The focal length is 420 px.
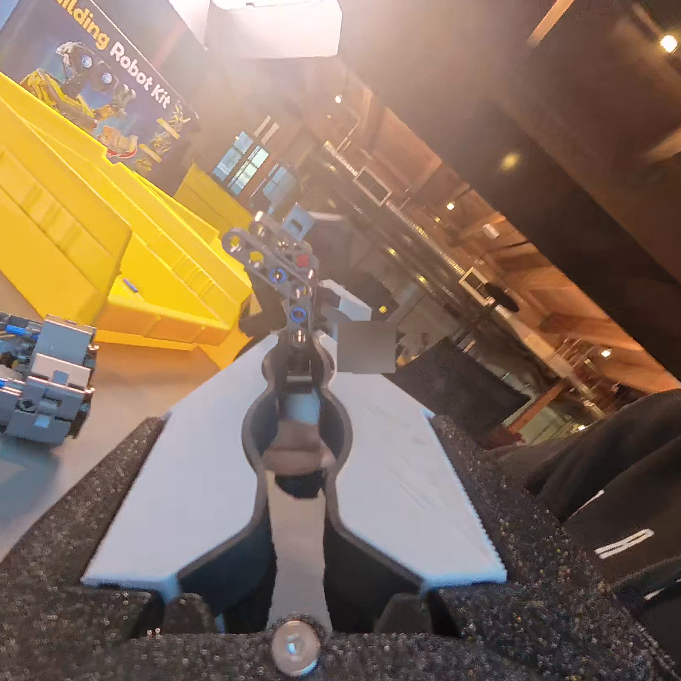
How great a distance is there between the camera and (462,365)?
156.3cm

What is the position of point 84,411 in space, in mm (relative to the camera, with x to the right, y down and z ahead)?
(-131, 38, 202)

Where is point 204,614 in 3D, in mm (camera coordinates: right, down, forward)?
(-19, 38, 53)

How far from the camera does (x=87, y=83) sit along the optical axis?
563mm

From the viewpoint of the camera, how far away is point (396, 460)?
8.4 centimetres

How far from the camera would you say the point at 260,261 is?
0.129 meters

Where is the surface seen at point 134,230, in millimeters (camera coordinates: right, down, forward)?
(-257, -130, 515)

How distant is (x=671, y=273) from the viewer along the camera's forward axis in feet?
12.398

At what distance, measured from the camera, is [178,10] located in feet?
2.119

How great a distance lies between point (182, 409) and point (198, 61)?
769mm

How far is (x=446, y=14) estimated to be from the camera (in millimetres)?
3589

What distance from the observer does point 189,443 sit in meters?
0.084

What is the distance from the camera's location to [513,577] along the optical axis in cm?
6.3
